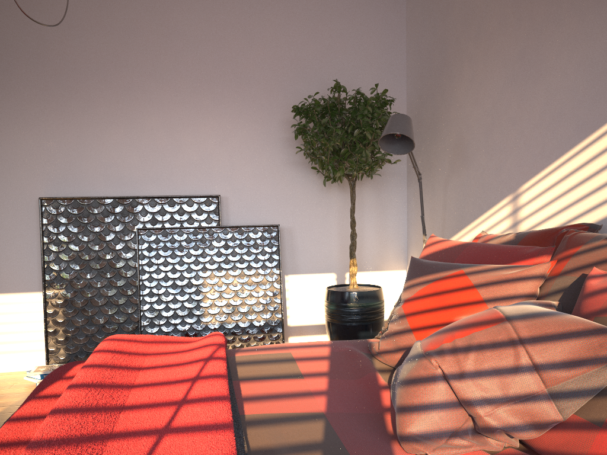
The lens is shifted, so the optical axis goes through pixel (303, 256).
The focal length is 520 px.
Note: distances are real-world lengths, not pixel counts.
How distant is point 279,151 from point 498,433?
311cm

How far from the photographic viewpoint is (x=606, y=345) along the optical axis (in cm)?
115

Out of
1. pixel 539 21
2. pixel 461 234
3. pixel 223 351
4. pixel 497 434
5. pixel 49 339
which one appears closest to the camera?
pixel 497 434

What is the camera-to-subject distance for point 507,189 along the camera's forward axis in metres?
2.84

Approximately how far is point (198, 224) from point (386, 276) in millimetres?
1558

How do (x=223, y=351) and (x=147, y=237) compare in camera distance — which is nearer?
(x=223, y=351)

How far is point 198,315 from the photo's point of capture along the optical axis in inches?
148

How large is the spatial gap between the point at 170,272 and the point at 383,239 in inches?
66.5

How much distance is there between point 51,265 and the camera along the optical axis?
3677 mm

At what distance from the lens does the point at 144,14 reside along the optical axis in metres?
3.77

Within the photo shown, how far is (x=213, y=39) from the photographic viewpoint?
3.87 m

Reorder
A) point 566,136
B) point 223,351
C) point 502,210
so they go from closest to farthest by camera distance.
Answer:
point 223,351
point 566,136
point 502,210

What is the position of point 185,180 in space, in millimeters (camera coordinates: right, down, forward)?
(-881, -562, 3910)

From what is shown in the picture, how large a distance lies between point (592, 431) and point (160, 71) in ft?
11.8

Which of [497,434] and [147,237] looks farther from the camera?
[147,237]

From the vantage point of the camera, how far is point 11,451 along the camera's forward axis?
1.33m

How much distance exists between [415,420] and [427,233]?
2.75 metres

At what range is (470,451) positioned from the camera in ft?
4.00

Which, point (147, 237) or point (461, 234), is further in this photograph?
point (147, 237)

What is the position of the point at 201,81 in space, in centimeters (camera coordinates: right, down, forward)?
(-75, -129, 388)

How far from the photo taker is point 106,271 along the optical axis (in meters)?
3.75

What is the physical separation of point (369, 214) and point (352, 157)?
2.08 feet

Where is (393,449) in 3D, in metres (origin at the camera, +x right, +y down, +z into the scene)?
(0.22, 0.47, 1.26)
